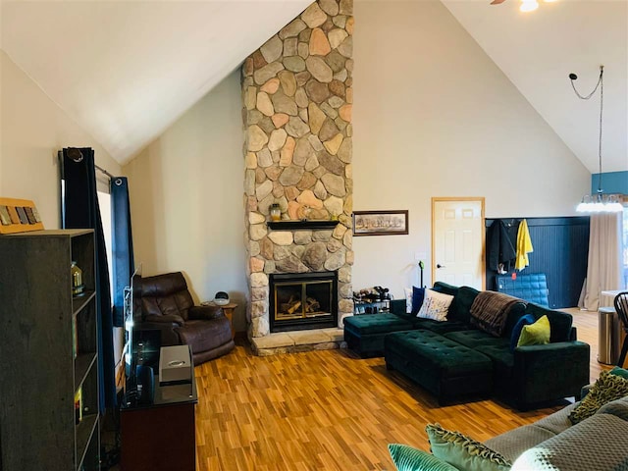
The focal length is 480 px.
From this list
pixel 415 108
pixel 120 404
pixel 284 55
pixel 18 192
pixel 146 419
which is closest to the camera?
pixel 18 192

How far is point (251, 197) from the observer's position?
6.14 m

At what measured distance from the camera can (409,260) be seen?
7441 mm

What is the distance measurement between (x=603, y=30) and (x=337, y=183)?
12.3ft

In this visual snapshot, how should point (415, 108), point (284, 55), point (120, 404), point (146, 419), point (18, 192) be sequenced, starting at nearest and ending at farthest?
point (18, 192) → point (146, 419) → point (120, 404) → point (284, 55) → point (415, 108)

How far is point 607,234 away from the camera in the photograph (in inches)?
317

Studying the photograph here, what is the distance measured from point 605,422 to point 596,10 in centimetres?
559

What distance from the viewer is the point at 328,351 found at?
240 inches

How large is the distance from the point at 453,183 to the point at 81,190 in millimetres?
6132

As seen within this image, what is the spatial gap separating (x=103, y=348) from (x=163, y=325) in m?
2.56

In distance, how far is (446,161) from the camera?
761cm

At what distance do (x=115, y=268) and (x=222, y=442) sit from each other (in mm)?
2417

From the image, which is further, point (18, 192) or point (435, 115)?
point (435, 115)

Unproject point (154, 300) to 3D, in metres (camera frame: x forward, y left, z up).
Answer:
(5.99, 1.97, -0.81)

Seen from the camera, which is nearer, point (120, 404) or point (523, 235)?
point (120, 404)

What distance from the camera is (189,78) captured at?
405cm

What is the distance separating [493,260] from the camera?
7.82m

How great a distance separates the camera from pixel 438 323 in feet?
18.6

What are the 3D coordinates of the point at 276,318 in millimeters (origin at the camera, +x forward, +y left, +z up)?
(6363, 497, -1090)

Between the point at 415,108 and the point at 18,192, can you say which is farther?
the point at 415,108

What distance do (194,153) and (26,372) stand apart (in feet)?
17.3

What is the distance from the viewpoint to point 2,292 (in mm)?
1549

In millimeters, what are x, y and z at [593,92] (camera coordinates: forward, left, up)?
(6855, -3953, 2022)
